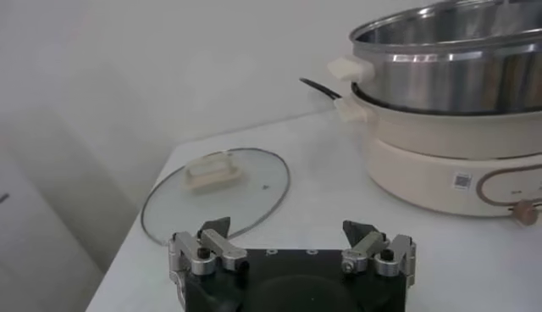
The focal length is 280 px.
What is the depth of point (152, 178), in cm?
78.7
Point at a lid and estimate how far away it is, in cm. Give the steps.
Position in the image: (232, 183)
Endpoints: (142, 210), (289, 182)
Size in pixels = sqrt((289 - 142)**2 + (210 - 182)**2) = 150 px
Physical size ~ 27.5 cm
Distance = focal length * physical size / size in pixels = 280 * 27.5 / 150 = 51.3 cm
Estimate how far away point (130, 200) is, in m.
0.821
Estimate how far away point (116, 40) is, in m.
0.609
